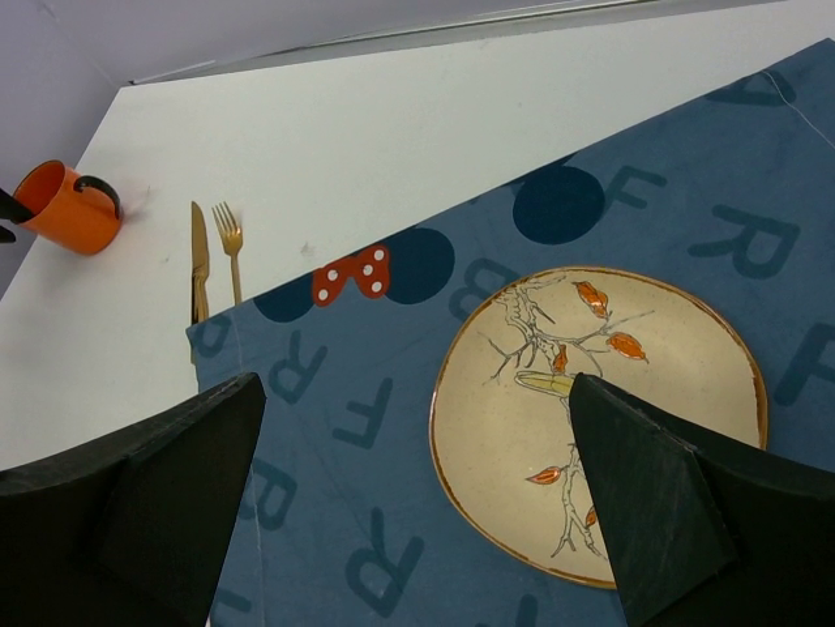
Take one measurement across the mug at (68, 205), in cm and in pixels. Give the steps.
Real size ≈ 8.3 cm
Endpoints: (53, 239), (82, 177)
Apparent size = √((82 - 53)² + (239 - 177)²) = 68 px
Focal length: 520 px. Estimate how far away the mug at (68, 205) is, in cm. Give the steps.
Distance from the camera = focal length · real size / apparent size = 520 · 8.3 / 68 = 63.5 cm
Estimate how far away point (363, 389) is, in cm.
41.0
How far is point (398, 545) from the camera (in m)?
0.350
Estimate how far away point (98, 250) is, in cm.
63.5
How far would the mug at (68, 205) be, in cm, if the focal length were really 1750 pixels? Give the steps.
Distance from the camera = focal length · real size / apparent size = 1750 · 8.3 / 68 = 213.6 cm
